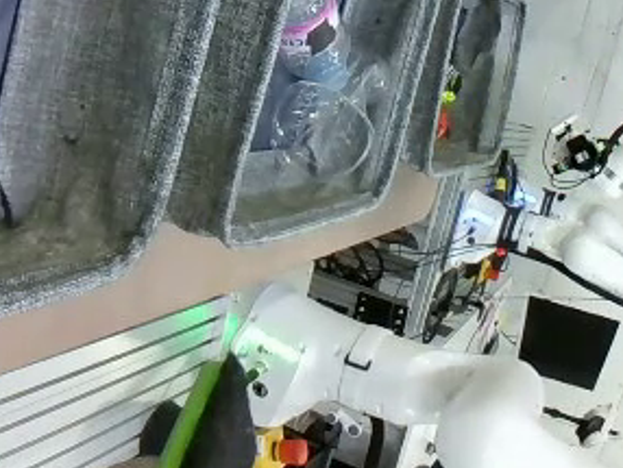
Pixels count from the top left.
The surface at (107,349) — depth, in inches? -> Around 31.0 in.
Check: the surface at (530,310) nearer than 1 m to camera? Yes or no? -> No.
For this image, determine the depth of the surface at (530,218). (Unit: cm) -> Somewhere near 230.8 cm.
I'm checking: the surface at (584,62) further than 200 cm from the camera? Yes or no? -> Yes.
